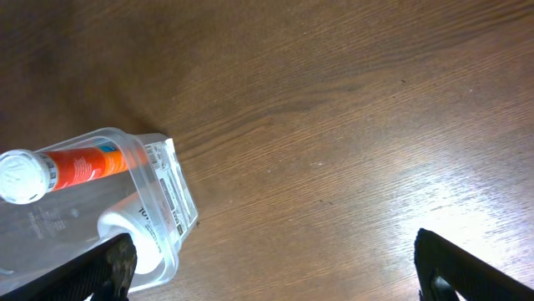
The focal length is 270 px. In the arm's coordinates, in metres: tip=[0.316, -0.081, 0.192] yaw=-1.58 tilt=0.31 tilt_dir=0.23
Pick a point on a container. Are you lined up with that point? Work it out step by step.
Container: pixel (128, 204)
Spot straight below the gripper: (279, 158)
Error right in the image ≈ -0.126 m
Error up in the image ≈ -0.030 m
Image right, in the arm's axes = (cos(yaw), sin(yaw)) = (cos(-1.58), sin(-1.58)) = (-0.009, -1.000)
Image up, in the arm's axes = (-sin(yaw), cos(yaw)) = (1.000, -0.009)
Move = error right · image right + error up · image up = -0.126 · (-0.009, -1.000) + (-0.030) · (1.000, -0.009) = (-0.029, 0.126) m
Target = tip + move = (0.316, -0.081) + (-0.029, 0.126) = (0.287, 0.045) m
Length of the move = √((-0.029)² + 0.126²) = 0.129 m
Lined up (within 0.02 m)? 0.129 ≥ 0.02, so no
